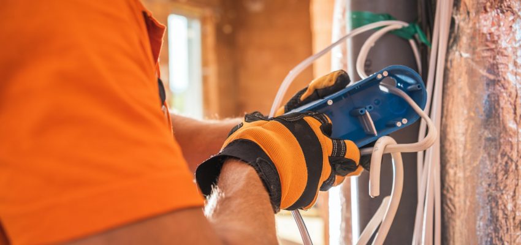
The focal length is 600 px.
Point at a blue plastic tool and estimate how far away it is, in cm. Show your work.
Location: (372, 106)
Edges: (292, 111), (425, 89)
Size in pixels = √((425 − 292)² + (111 − 89)²) = 135 px
True size ≈ 15.6 cm
Depth = focal length × true size / size in pixels = 600 × 15.6 / 135 = 69.3 cm
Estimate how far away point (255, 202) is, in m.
0.559
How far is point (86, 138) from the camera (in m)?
0.456
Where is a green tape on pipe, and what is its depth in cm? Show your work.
Location: (380, 17)
Edges: (349, 13), (429, 41)
Size in pixels = √((429 − 349)² + (41 − 13)²) = 85 px
True size ≈ 10.6 cm
Depth = focal length × true size / size in pixels = 600 × 10.6 / 85 = 74.8 cm
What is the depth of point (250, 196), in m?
0.562
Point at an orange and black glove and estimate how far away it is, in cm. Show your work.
Location: (286, 157)
Edges: (199, 165), (358, 158)
Size in pixels = √((358 − 199)² + (165 − 158)²) = 159 px
True size ≈ 16.6 cm
Depth = focal length × true size / size in pixels = 600 × 16.6 / 159 = 62.6 cm
